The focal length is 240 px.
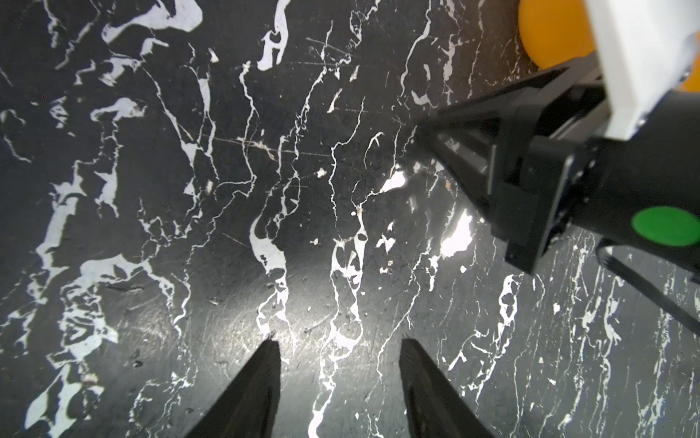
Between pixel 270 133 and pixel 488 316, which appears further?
pixel 488 316

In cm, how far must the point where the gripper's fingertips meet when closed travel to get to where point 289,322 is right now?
7.0

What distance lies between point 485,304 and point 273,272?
0.182 metres

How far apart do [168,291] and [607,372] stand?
0.441m

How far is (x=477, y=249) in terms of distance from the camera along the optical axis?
0.675 ft

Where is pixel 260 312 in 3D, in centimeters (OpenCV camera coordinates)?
(-5.0, 5.7, 15.0)

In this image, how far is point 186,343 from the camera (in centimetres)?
13.7

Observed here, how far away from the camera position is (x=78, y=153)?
119 mm

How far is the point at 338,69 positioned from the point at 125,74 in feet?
0.380

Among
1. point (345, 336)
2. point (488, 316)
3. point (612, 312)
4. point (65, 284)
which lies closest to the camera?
point (65, 284)

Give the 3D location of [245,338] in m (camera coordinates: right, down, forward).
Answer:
(-0.058, 0.070, 0.147)

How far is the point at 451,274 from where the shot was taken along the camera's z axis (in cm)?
19.8

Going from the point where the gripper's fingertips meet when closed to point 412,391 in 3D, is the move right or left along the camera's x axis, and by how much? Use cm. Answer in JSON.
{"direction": "right", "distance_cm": 2.5}

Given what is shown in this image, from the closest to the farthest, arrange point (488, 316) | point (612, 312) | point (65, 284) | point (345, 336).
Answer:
1. point (65, 284)
2. point (345, 336)
3. point (488, 316)
4. point (612, 312)

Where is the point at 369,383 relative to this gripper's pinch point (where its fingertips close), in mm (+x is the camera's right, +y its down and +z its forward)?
(20, 64, 81)

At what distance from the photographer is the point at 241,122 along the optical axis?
0.467 ft

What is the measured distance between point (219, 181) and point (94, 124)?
0.199ft

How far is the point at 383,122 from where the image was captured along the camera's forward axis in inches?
6.79

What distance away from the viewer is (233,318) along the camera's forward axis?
0.474 ft

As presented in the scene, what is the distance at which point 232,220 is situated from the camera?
14.3 cm

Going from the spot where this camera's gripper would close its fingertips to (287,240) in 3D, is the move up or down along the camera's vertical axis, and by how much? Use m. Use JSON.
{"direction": "up", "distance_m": 0.035}

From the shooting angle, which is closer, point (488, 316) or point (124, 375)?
point (124, 375)

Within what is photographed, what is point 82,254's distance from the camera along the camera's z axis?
4.73 inches

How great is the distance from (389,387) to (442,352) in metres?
0.051

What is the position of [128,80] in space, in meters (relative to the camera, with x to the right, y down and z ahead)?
(-0.108, -0.063, 0.124)

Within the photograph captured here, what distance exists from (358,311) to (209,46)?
0.177 meters

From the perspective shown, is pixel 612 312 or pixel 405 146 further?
pixel 612 312
